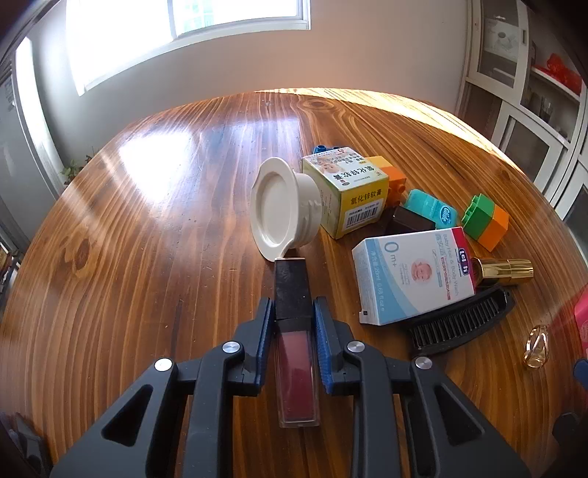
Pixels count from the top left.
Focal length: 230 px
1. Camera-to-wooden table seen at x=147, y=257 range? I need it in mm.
~161 mm.
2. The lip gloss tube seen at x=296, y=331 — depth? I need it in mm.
~104 mm.
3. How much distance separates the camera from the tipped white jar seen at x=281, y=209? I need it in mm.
~137 mm.
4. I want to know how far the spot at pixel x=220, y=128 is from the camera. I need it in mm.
~328 mm.
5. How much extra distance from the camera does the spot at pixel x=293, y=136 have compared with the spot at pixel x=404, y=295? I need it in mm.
~180 mm.
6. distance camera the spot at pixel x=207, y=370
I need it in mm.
~65 mm.
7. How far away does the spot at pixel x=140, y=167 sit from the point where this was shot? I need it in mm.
~270 mm.
